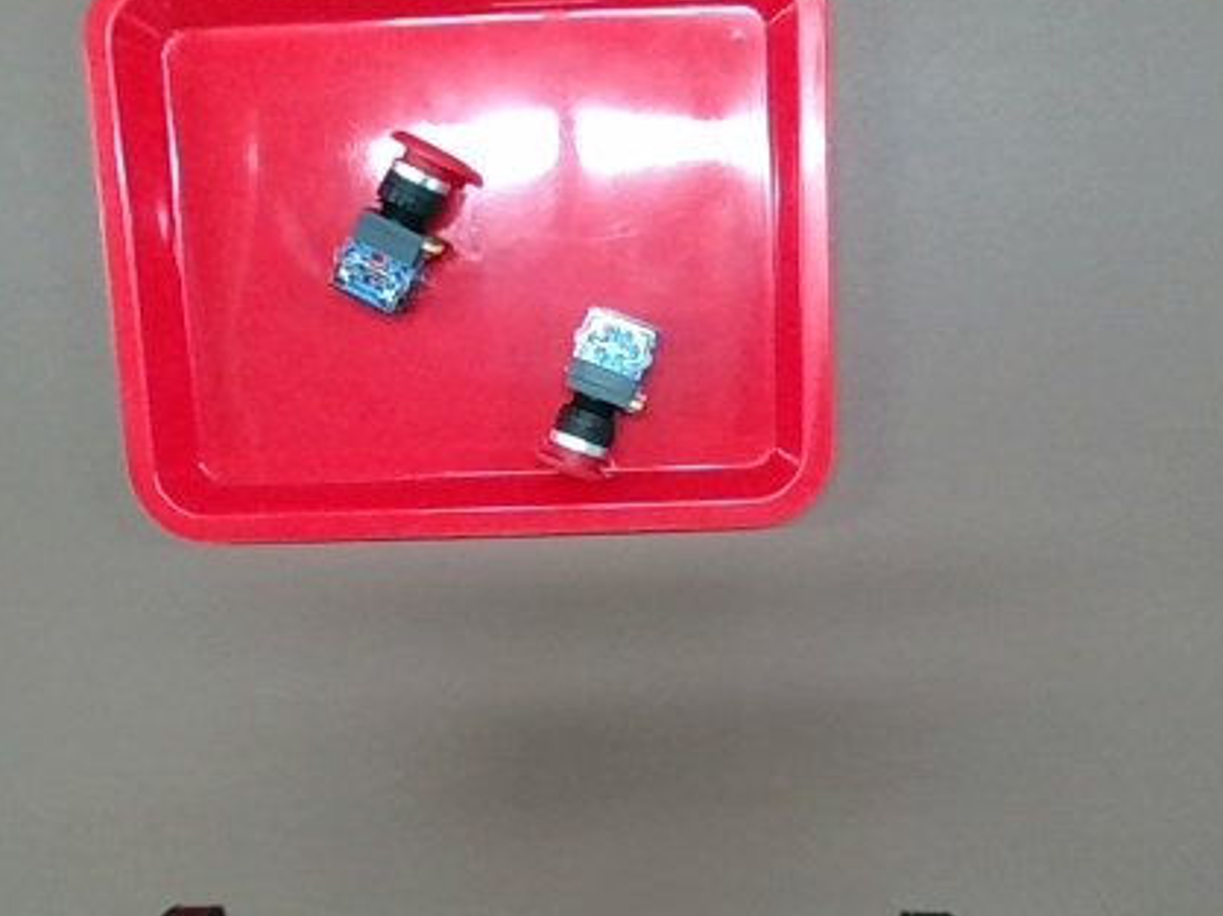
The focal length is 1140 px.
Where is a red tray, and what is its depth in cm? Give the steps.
Location: (624, 83)
Endpoints: (107, 249), (826, 226)
Size in pixels = sqrt((826 - 107)**2 + (249 - 226)**2) = 719 px
Real size ~ 33.0 cm
Distance from the camera = focal length * real size / size in pixels = 1140 * 33.0 / 719 = 52.3 cm
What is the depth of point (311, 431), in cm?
56.1
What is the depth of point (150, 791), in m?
0.593
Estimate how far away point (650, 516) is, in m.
0.538
